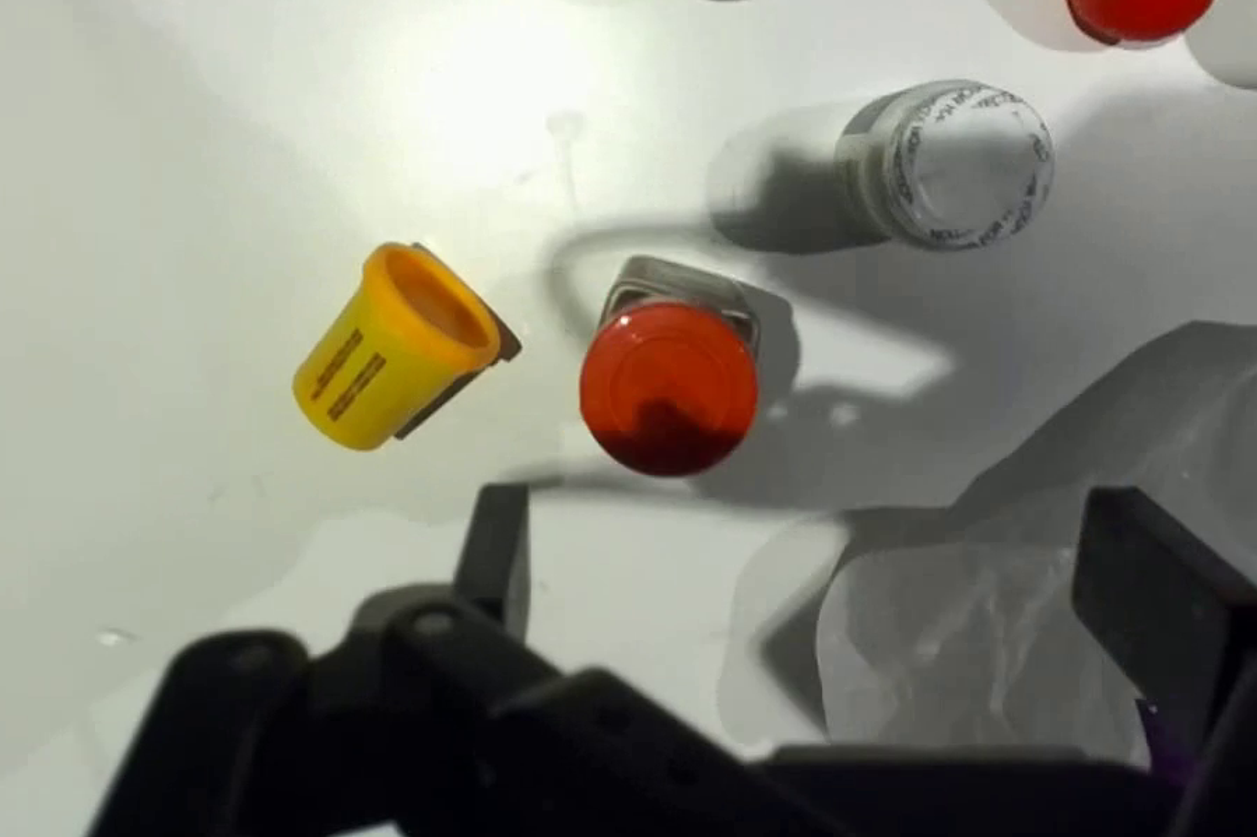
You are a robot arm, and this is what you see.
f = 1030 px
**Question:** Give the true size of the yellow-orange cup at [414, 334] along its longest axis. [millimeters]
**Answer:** I'd put the yellow-orange cup at [414, 334] at 68 mm.

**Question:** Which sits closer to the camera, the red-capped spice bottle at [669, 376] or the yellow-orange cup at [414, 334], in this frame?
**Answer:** The red-capped spice bottle is the nearer one.

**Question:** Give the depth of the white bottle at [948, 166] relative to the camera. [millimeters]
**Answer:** 258 mm.

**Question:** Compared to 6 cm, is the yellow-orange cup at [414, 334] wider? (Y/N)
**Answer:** N

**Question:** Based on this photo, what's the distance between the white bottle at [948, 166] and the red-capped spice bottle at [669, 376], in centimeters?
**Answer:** Around 8.9 cm, point to point.

